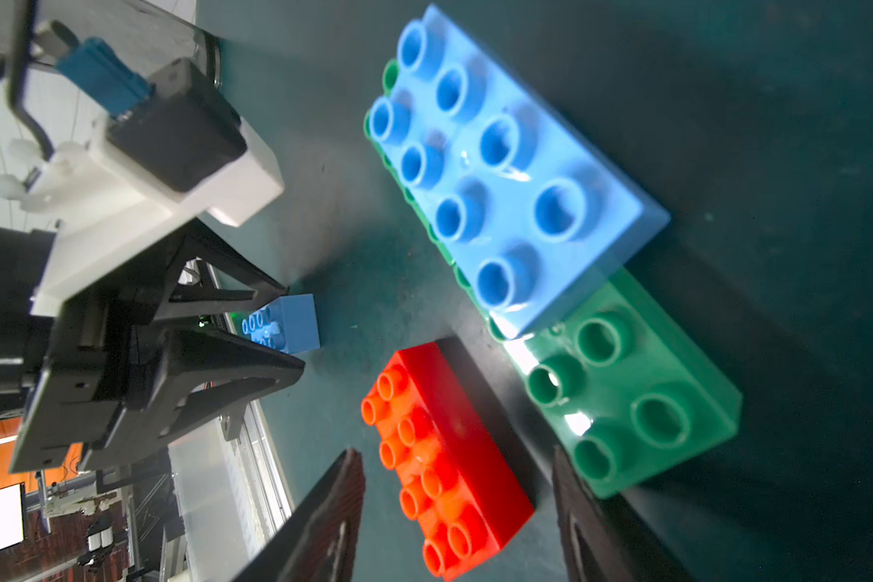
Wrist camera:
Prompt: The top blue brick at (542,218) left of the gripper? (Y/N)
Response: N

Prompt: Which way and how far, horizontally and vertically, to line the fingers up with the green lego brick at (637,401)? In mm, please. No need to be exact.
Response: Right 32 millimeters, up 41 millimeters

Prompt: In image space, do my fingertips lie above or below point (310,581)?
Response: Above

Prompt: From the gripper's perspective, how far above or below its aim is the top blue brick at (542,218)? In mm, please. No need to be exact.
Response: Up 70 millimeters

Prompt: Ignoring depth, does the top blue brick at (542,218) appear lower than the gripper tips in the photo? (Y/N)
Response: N

